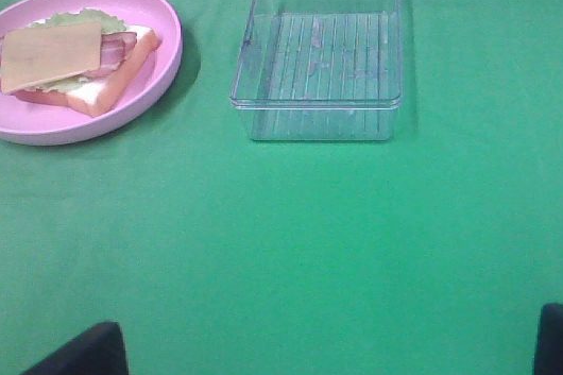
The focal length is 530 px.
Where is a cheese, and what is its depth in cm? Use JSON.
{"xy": [39, 55], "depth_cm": 48.3}
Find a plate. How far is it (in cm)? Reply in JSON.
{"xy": [16, 120], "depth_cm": 47.0}
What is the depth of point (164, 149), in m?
0.449
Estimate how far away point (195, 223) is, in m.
0.404
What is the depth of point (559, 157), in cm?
41.7
